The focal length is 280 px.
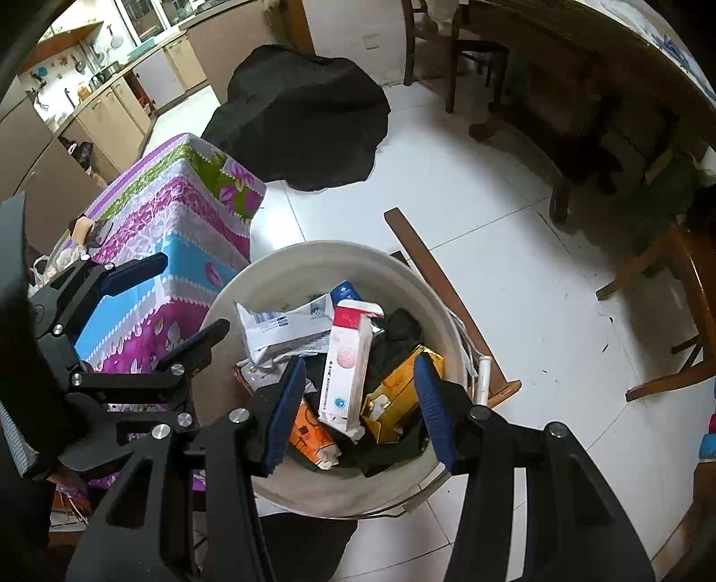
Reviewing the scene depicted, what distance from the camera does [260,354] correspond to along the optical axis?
0.247 m

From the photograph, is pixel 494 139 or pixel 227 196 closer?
pixel 227 196

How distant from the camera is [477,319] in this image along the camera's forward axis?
0.689 m

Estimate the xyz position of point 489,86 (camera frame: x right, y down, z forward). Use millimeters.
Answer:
(816, -1321, 1210)

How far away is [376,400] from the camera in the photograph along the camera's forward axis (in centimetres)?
27.6

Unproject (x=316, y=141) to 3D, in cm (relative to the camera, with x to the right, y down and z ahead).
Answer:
(-16.8, -59.0, 92.4)

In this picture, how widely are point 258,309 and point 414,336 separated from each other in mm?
169

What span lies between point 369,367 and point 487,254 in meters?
0.627

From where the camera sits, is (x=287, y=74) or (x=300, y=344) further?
(x=287, y=74)

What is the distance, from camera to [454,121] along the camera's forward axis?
1.045 metres

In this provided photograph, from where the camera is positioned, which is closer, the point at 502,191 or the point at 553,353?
the point at 553,353

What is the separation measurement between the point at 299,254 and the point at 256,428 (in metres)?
0.209

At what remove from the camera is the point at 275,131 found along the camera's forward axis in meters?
0.855

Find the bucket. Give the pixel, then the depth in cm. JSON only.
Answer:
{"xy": [313, 488], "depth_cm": 21.8}

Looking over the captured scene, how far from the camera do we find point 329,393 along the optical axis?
259 millimetres

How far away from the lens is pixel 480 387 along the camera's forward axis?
19.5 cm

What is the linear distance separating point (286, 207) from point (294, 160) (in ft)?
0.635

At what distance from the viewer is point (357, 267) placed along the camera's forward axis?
27.2cm
